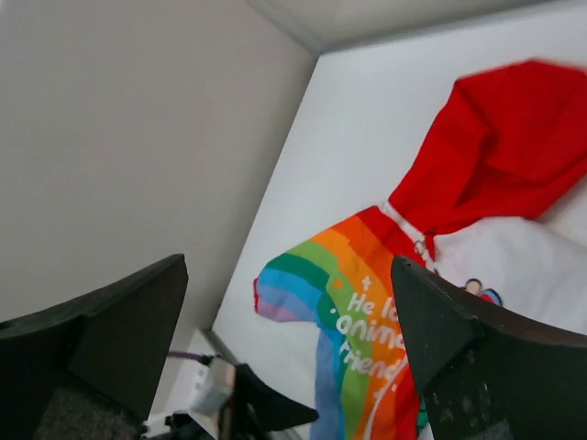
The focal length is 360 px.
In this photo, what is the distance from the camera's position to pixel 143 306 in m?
0.109

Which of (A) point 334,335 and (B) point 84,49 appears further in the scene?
(B) point 84,49

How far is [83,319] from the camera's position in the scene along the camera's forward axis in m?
0.082

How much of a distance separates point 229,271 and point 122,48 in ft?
1.735

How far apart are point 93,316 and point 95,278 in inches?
29.30

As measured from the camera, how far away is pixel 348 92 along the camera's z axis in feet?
2.387

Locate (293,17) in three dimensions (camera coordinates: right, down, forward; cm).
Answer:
(-1.9, -44.6, 79.9)

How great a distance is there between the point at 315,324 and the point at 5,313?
565mm

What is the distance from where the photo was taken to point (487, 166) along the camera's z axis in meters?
0.434

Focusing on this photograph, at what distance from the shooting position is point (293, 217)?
0.740 meters

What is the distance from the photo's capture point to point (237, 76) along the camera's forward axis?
0.787m

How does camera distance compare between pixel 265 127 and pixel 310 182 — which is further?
pixel 265 127

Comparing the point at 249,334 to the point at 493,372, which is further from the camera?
the point at 249,334

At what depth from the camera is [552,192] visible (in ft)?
1.258

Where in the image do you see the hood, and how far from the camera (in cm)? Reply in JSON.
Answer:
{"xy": [514, 137], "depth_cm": 41.4}

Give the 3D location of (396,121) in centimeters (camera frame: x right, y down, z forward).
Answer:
(16.1, -16.2, 60.8)

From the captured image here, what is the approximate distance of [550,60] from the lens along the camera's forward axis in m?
0.448

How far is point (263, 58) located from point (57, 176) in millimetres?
486
